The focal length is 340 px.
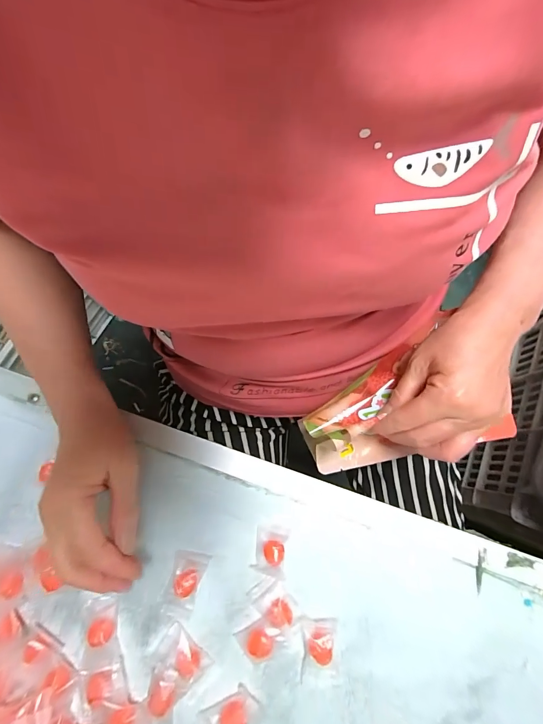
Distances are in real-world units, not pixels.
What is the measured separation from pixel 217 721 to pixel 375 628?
0.153 metres

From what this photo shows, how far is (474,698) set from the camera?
0.952ft

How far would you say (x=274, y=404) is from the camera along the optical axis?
365 mm

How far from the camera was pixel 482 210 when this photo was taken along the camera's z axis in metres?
0.195

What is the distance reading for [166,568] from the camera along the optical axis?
1.059 feet

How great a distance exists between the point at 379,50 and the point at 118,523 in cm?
32.8

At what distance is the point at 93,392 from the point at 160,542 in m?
0.155

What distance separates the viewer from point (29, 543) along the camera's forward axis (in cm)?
32.4

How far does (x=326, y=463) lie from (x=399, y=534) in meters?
0.093

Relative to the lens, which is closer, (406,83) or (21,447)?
(406,83)

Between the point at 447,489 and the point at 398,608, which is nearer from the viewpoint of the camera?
the point at 398,608

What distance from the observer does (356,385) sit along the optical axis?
327 millimetres

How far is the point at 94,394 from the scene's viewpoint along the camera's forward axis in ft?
1.011

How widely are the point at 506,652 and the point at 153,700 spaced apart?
0.302 metres

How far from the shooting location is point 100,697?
288 millimetres

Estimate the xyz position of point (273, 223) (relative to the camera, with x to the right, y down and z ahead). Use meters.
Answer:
(0.001, -0.075, 0.187)

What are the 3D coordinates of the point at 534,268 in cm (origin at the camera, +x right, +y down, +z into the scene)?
(20.6, -7.3, 27.0)

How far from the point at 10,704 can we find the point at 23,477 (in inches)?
7.11

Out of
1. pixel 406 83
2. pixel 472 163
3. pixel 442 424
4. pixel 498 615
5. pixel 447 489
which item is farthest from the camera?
pixel 447 489

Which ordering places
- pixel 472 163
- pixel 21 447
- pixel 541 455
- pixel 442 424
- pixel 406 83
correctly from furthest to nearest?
pixel 541 455
pixel 21 447
pixel 442 424
pixel 472 163
pixel 406 83

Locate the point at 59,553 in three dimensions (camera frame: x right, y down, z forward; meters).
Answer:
(-0.157, 0.142, 0.256)

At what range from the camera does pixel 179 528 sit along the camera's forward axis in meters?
0.330
